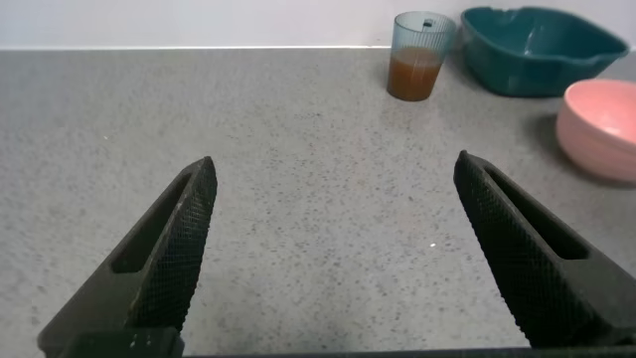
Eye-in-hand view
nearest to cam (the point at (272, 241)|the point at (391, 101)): point at (272, 241)
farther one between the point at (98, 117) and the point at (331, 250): point at (98, 117)
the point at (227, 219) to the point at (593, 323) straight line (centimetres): 30.1
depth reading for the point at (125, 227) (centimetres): 32.0
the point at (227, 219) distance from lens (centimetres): 32.9
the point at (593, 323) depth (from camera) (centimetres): 6.4
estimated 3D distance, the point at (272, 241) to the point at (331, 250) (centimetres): 5.7
